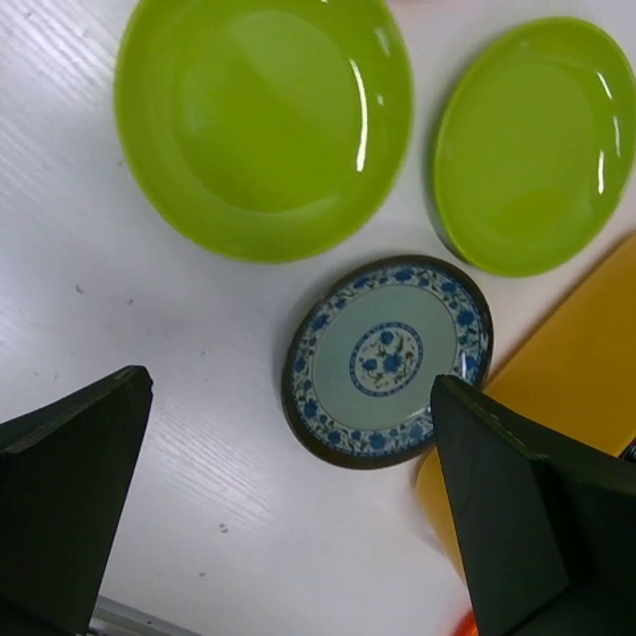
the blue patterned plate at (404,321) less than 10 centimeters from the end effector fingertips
No
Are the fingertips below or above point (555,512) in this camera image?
Above
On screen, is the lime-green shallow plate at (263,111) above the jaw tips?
Yes
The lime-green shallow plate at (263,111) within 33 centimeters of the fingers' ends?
Yes
